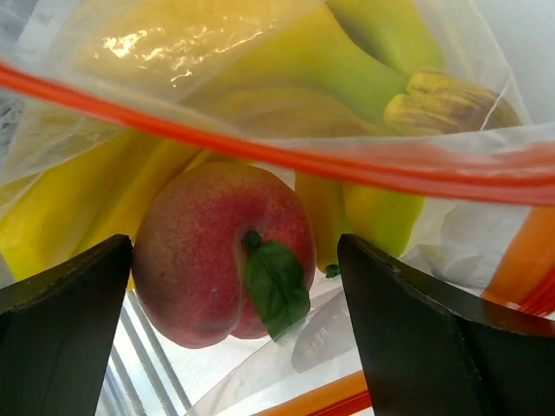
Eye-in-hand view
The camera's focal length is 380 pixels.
| the peach fingertip range (cm) | 2.3 |
